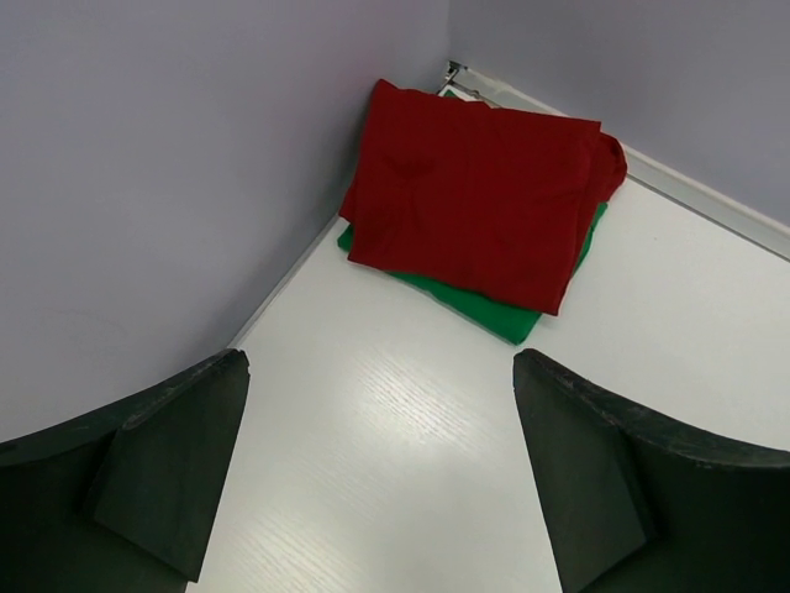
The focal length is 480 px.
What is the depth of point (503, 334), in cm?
47.4
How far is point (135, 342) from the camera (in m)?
0.414
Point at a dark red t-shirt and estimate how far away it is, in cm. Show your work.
Pixel: (474, 192)
Edges: (359, 161), (590, 223)
Span in pixels = √((590 - 359)² + (223 - 161)²) = 239 px
Physical span ≈ 23.4 cm
Distance from the camera = focal length × physical span / span in pixels = 480 × 23.4 / 239 = 47.0 cm
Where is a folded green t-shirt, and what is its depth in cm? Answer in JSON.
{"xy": [495, 315], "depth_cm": 47.3}
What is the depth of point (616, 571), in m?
0.081
